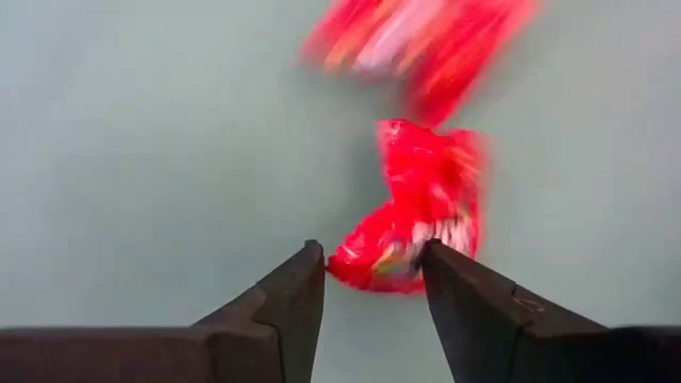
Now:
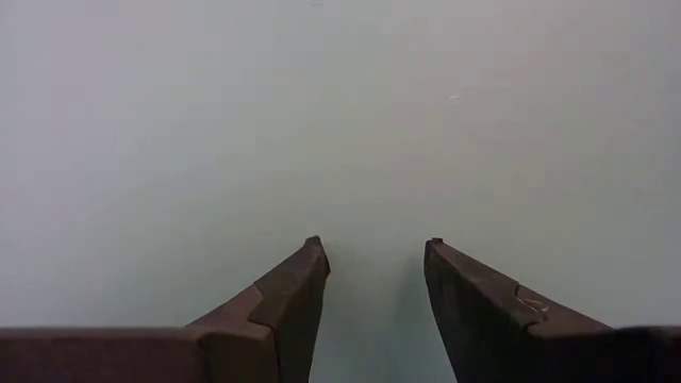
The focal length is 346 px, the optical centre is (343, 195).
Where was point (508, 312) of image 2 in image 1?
on the gripper
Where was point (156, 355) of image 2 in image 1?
on the gripper
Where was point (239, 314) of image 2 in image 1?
on the gripper
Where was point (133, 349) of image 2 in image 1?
on the gripper
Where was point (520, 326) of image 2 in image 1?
on the gripper
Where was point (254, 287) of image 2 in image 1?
on the gripper
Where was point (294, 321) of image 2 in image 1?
on the gripper
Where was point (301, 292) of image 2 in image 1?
on the gripper
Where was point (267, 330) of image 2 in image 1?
on the gripper
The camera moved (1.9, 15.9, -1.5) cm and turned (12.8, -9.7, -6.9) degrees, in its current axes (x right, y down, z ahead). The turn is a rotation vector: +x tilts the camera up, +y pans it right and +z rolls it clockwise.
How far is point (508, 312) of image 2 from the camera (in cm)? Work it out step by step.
Same point in image 1: it moves with the camera, so can't triangulate
Depth by eye ≈ 6.2 cm
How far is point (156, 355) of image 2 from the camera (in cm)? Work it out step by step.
Same point in image 1: it moves with the camera, so can't triangulate
Depth by eye ≈ 3.5 cm
